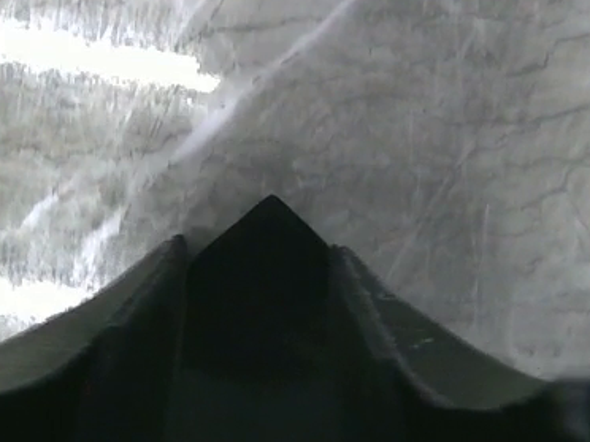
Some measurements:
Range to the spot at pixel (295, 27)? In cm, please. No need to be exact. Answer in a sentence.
I'd estimate 14 cm.
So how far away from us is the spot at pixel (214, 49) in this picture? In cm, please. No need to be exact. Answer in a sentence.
That's 14 cm.
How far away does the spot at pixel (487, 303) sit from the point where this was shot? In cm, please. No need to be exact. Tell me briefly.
Somewhere near 16 cm.
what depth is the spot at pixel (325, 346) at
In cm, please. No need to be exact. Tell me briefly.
About 15 cm from the camera.
